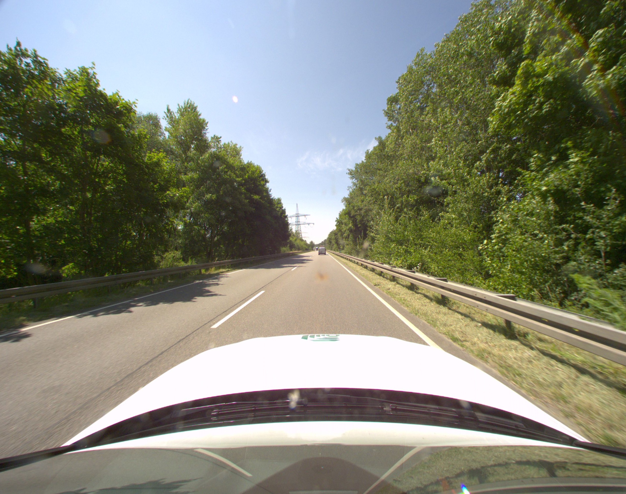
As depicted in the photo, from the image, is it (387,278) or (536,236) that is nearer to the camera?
(536,236)

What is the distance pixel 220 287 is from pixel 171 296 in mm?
1844

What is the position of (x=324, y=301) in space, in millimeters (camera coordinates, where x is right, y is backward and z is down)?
(199, -6759, 1584)

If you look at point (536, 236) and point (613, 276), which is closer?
point (613, 276)

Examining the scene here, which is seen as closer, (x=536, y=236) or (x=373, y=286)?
(x=536, y=236)

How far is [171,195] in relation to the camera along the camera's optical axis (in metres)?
12.5

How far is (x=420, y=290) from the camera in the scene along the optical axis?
7236 millimetres

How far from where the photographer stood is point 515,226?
22.3ft

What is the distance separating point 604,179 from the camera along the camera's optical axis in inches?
261

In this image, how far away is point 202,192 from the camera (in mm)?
19473

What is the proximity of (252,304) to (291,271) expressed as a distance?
890 cm

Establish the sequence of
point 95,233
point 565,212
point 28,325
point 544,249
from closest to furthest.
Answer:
point 28,325 → point 544,249 → point 565,212 → point 95,233

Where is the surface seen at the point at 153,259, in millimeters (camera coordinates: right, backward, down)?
(-9311, -13292, 800)

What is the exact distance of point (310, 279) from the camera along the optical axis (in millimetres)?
11302

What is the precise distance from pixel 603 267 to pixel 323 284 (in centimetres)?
785

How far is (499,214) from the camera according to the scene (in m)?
7.67

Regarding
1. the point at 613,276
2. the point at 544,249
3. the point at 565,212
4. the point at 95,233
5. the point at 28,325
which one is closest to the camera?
the point at 613,276

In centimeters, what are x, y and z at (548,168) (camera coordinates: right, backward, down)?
(691, -700, -228)

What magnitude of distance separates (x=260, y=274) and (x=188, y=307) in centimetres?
802

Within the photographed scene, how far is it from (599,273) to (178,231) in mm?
24803

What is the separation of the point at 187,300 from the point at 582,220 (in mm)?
11767

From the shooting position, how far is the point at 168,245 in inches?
622

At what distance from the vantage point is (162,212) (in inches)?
569
